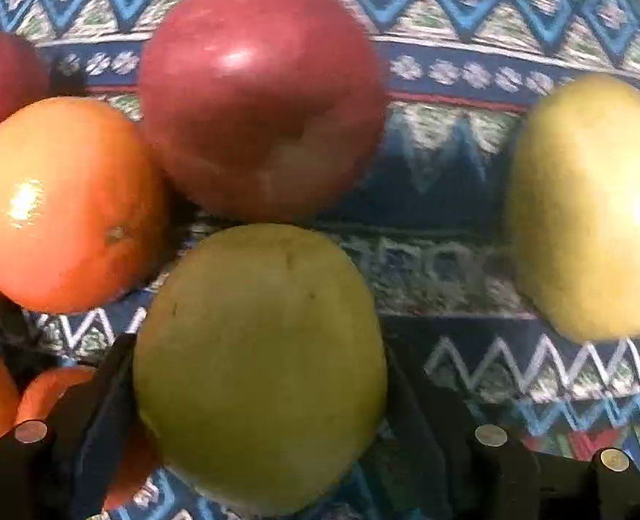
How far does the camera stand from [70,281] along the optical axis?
10.7cm

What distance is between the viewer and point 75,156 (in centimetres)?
9.9

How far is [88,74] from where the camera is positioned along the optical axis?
0.527ft

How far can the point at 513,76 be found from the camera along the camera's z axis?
15.9 cm

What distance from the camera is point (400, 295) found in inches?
5.93

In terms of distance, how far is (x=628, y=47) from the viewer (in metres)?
0.154

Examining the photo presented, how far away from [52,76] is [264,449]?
0.575 feet

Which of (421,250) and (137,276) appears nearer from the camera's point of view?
(137,276)

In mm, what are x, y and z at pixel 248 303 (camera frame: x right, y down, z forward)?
(-13, 8, 86)

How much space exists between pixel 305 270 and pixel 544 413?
11.1 centimetres

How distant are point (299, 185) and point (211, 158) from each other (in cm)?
2.4

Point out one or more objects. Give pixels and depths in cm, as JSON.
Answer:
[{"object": "green apple", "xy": [259, 366], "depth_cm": 8.2}, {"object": "patterned tablecloth", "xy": [599, 399], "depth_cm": 13.8}]

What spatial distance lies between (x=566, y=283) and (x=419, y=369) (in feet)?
0.162

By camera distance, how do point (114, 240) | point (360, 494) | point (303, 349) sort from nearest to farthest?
point (303, 349)
point (114, 240)
point (360, 494)

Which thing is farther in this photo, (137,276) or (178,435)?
(137,276)

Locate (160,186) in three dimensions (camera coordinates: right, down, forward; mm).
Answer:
(-44, -20, 120)

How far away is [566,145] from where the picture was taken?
0.105m

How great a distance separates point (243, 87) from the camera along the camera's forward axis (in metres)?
0.095
